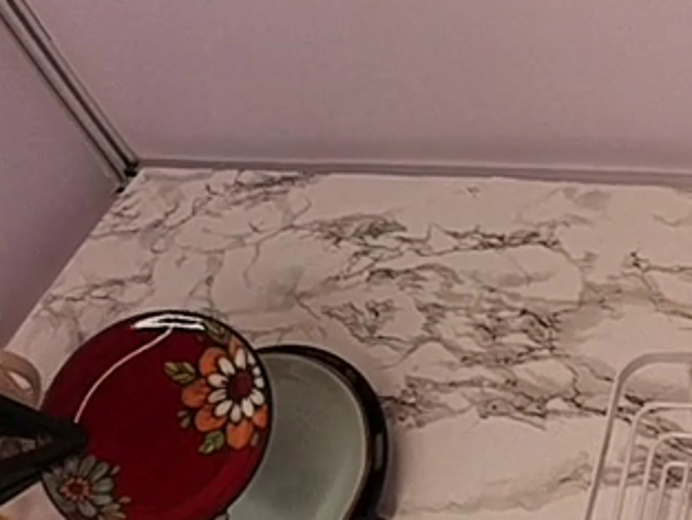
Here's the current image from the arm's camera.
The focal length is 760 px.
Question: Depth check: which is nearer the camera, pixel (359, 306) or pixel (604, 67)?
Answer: Pixel (604, 67)

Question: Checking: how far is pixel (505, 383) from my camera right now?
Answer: 512 millimeters

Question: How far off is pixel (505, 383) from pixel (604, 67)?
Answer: 246 millimeters

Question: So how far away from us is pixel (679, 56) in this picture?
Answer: 494 millimeters

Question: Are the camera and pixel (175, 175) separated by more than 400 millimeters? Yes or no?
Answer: Yes

